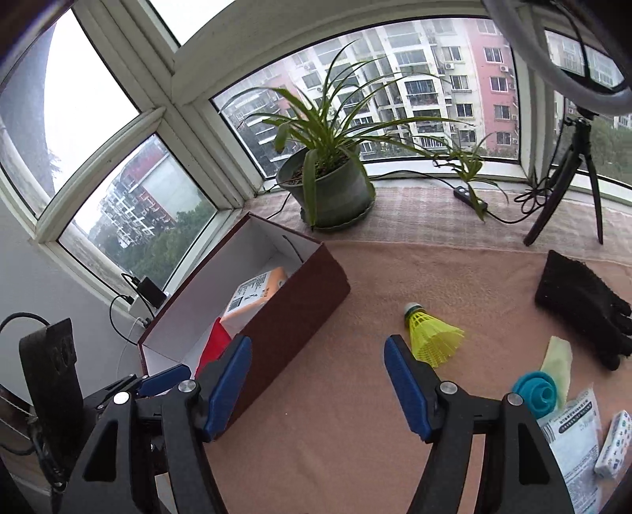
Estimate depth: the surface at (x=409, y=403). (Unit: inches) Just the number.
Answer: 3.0
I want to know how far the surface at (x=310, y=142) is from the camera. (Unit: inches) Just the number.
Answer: 13.9
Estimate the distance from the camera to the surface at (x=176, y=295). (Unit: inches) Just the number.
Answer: 13.8
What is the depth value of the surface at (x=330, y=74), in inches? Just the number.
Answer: 12.7
